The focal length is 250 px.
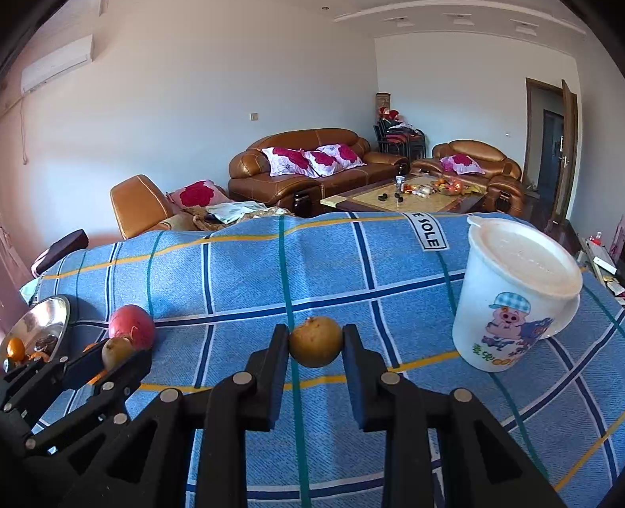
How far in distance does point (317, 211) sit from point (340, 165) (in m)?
0.762

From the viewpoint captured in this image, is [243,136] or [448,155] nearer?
[243,136]

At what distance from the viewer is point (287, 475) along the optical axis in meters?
0.098

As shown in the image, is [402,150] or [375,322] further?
[402,150]

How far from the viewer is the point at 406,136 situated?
308.7cm

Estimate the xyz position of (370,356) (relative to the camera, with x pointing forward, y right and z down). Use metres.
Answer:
(0.090, 0.023, 0.041)

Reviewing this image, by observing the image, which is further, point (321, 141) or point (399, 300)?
point (321, 141)

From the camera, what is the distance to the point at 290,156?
2197mm

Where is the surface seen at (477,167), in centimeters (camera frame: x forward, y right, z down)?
(238.5, 203.5, -110.9)

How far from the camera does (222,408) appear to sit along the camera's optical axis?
58 mm

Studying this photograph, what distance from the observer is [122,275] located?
0.229 metres

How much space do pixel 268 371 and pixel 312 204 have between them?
2033 millimetres

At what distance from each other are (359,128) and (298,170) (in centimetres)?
199.8

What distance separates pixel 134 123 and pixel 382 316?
98.99 inches

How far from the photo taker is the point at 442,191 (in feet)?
4.943

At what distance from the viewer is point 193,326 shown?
0.211 meters

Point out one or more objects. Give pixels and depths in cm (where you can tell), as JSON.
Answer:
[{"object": "white lidded cup", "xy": [513, 297], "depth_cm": 10.4}, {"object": "apple", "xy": [132, 321], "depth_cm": 16.5}, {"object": "bowl", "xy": [53, 313]}, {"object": "low table", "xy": [370, 199], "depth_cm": 147.7}]

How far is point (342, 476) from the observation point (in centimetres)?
9.5
